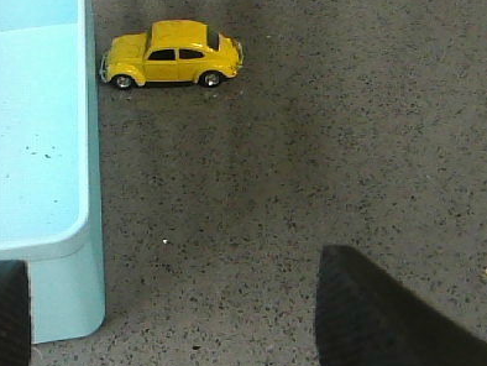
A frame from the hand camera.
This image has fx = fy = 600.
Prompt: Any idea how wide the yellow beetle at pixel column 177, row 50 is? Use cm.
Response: Something like 4.8 cm.

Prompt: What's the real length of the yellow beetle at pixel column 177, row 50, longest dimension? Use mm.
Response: close to 106 mm

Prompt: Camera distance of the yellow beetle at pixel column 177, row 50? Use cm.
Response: That's 45.5 cm.

